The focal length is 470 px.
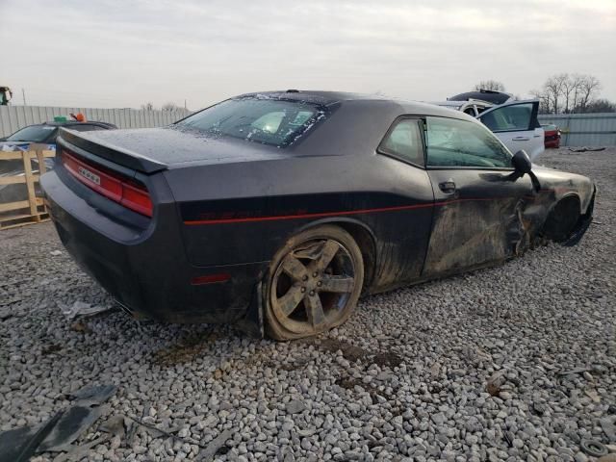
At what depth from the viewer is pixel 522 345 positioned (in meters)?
2.97

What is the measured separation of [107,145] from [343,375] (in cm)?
176

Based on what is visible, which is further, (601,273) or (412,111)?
(601,273)

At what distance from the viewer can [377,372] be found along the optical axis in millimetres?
2611

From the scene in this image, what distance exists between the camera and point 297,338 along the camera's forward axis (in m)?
2.89

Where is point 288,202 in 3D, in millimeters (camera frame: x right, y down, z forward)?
(-104, -150, 2492)

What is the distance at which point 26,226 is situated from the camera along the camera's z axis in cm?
604

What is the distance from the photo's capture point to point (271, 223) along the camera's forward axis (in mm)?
2459

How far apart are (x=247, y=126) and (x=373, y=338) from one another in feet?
5.24

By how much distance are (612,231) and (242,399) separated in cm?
554

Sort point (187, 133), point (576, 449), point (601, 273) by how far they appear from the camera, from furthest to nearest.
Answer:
1. point (601, 273)
2. point (187, 133)
3. point (576, 449)

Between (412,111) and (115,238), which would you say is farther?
(412,111)

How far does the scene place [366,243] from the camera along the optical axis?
3023 mm

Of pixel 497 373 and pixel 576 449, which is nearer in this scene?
pixel 576 449

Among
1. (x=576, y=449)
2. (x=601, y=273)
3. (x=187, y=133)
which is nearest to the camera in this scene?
(x=576, y=449)

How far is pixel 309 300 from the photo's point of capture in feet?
9.35

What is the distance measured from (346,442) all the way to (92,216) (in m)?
1.70

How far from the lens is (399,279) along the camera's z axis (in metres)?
3.33

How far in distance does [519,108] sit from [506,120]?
1.02 feet

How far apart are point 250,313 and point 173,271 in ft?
1.77

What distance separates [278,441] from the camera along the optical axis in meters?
2.07

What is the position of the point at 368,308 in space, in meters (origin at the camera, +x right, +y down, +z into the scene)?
(0.44, 0.56, 3.44)

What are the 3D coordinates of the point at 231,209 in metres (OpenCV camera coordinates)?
(-0.38, -0.11, 2.32)
